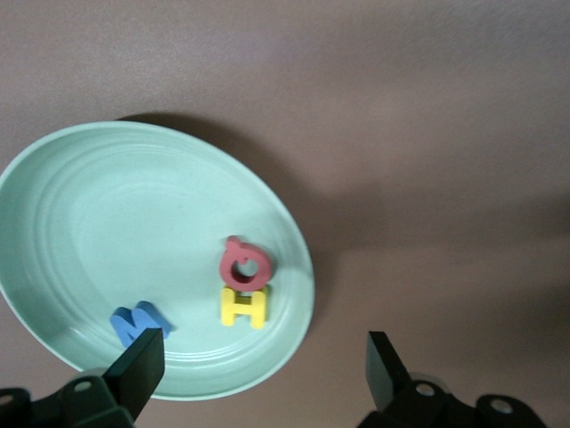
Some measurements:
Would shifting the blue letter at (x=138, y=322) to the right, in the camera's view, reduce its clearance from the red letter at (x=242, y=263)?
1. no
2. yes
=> 2
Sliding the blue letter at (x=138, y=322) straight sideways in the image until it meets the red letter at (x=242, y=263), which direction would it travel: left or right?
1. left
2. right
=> 2
